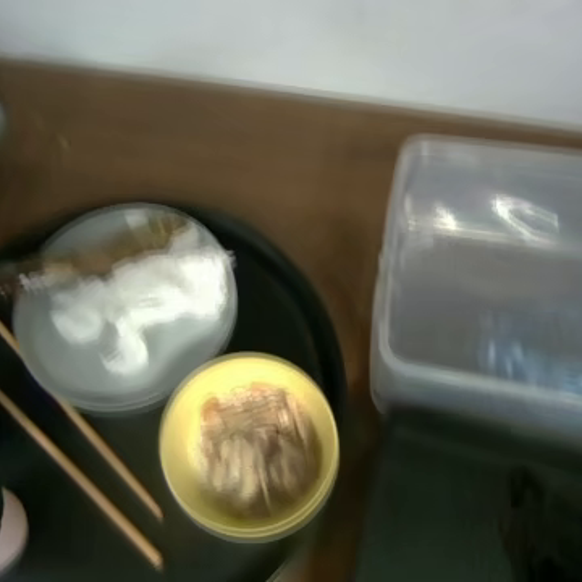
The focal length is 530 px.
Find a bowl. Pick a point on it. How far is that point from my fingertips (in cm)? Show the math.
Where the fingertips would meet: pixel (246, 482), depth ≈ 9.5 cm
Bowl: pixel (231, 371), depth ≈ 38.9 cm
Forward = object depth - fingertip depth = 38.9 - 9.5 = 29.4 cm
Right of the fingertips ≈ -1.1 cm
Down from the fingertips ≈ 2.5 cm
Straight-line distance = √(forward² + right² + down²) = √(29.4² + (-1.1)² + 2.5²) = 29.5 cm
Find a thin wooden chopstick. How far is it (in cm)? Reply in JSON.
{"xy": [113, 514], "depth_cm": 37.8}
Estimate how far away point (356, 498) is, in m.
0.379
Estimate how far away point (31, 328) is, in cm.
43.7
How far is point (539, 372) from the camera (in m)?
0.410
